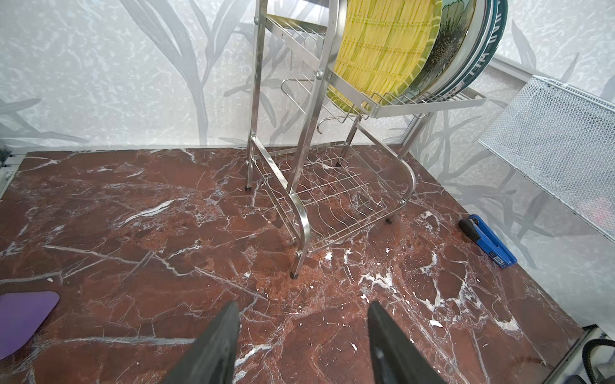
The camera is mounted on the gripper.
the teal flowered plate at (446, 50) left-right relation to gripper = Right.
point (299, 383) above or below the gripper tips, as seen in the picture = Below.
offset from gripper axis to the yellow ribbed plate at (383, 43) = 11 cm right, 13 cm up.
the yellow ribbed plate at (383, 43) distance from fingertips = 34 cm.
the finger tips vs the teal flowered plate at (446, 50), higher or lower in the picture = Lower.
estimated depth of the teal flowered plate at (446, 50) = 27 cm.
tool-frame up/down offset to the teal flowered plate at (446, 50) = 12 cm up.
